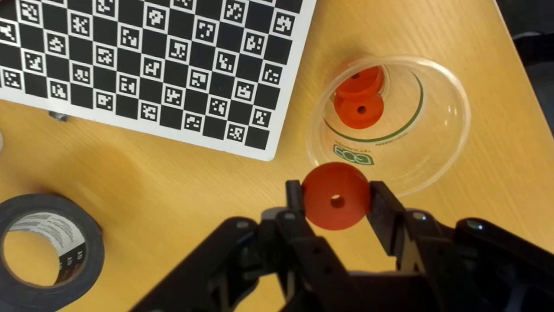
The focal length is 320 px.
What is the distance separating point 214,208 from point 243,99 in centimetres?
14.4

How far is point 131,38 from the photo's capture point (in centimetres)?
26.0

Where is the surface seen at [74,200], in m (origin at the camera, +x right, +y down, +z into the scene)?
(-0.236, 0.049, 0.367)

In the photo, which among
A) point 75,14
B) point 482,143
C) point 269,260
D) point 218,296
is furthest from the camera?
point 482,143

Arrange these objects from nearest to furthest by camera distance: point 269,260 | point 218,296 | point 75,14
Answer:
1. point 218,296
2. point 269,260
3. point 75,14

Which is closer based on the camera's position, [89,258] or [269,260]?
[269,260]

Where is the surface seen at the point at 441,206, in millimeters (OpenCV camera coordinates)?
(178, 53, 347)

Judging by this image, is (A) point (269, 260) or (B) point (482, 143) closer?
(A) point (269, 260)

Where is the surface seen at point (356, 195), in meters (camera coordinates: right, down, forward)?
(0.037, 0.018, 0.152)

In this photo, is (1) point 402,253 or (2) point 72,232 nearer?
(1) point 402,253

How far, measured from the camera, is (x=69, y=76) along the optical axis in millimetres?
275

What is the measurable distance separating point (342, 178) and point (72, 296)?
1.050ft

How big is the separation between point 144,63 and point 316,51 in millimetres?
146

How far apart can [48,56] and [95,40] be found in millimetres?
45

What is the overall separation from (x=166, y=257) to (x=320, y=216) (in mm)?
319

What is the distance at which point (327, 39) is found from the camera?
0.880 feet

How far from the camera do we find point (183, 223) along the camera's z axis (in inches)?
14.83

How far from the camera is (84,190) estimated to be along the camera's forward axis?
14.15 inches

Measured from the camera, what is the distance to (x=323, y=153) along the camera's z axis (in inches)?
8.34

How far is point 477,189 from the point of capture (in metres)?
0.33

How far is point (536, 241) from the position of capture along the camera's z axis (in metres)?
0.36

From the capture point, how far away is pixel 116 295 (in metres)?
0.45

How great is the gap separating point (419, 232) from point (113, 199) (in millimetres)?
347
